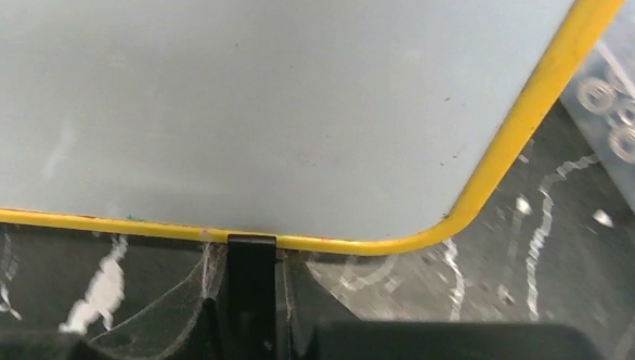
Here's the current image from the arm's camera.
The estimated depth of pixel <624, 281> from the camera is 16 cm.
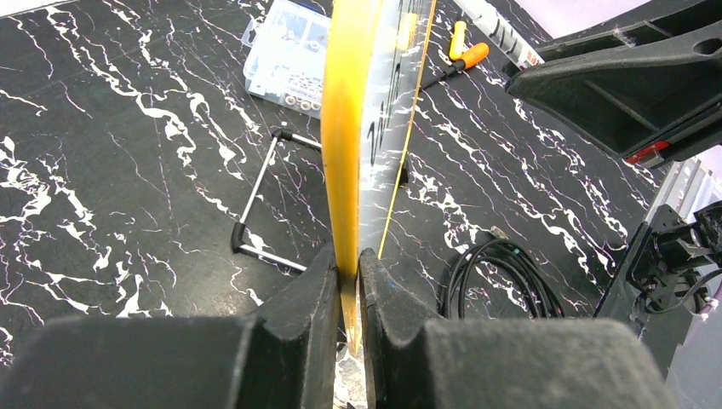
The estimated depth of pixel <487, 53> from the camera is 60 cm.
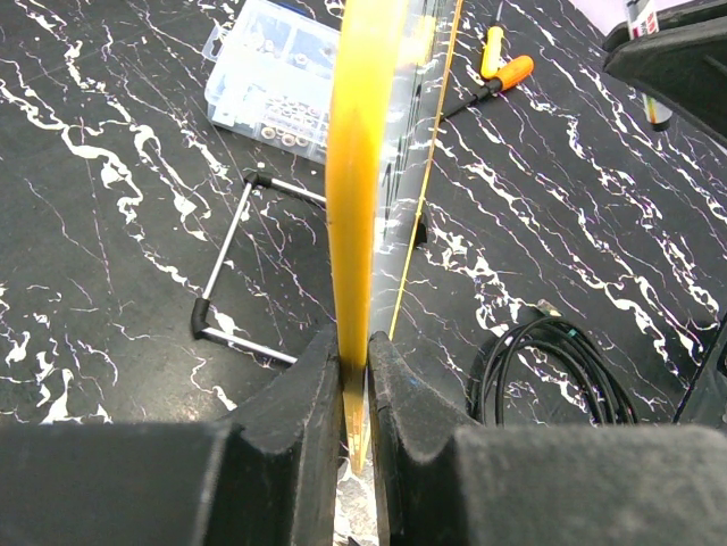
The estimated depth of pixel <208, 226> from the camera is 40 cm.
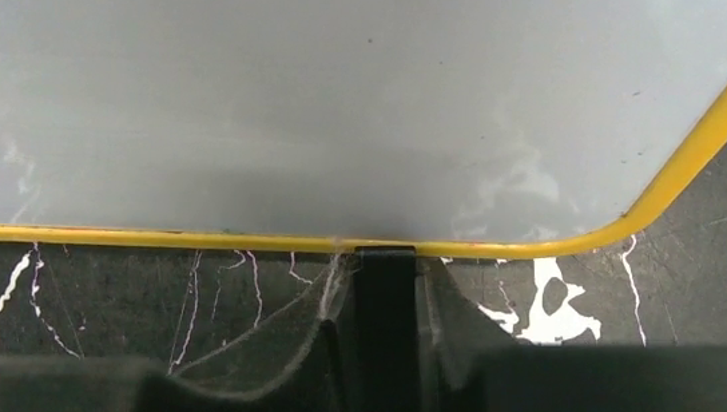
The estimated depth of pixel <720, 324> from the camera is 15 cm.
